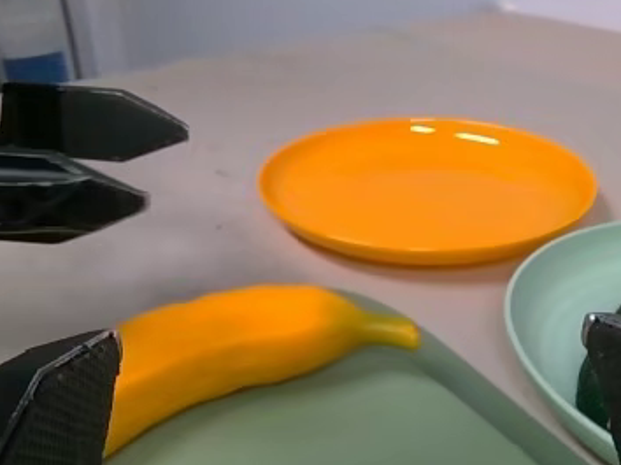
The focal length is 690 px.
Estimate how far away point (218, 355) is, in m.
0.25
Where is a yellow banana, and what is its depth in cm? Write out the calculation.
Location: (214, 346)
Edge pixels: (226, 292), (258, 384)
Apparent size = √((258 − 226)² + (384 − 292)²) = 97 px
Real size ≈ 3.7 cm
Distance = focal length × real size / apparent size = 690 × 3.7 / 97 = 26.3 cm
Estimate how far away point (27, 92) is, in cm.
26.6
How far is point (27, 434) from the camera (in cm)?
7.0
